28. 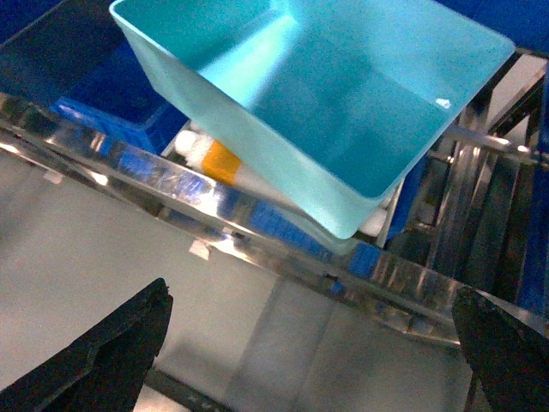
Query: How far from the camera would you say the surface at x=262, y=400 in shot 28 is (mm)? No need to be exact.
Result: 898
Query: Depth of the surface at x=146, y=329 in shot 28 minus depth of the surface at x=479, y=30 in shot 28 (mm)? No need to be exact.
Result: -251
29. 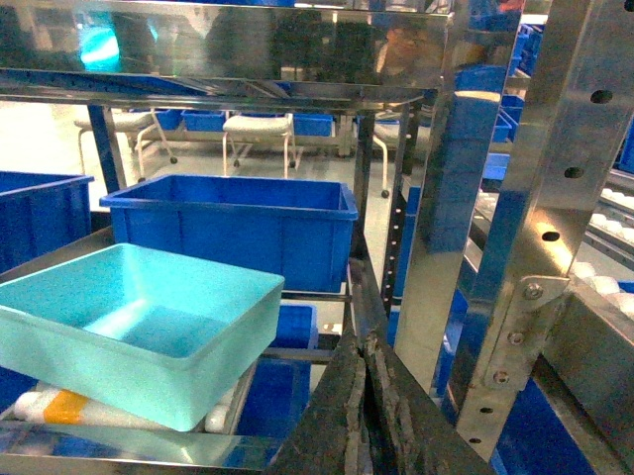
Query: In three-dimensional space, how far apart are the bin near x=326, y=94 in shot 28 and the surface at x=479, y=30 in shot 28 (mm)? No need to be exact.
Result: 170
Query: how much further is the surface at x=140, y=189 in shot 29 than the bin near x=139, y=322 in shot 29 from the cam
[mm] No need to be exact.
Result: 232
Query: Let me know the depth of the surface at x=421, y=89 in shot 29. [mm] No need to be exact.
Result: 221
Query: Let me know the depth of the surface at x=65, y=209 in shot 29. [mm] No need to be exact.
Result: 1009
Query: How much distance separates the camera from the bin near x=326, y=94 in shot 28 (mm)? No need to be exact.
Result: 430
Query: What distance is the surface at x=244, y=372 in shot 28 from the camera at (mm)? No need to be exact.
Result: 921
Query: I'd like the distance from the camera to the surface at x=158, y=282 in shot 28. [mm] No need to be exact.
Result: 100
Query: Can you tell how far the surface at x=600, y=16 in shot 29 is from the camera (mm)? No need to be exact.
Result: 228
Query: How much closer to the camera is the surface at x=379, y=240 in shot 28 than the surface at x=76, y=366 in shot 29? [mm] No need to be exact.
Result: 100
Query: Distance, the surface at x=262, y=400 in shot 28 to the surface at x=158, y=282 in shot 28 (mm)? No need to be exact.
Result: 927
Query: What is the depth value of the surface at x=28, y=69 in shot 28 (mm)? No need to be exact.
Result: 418
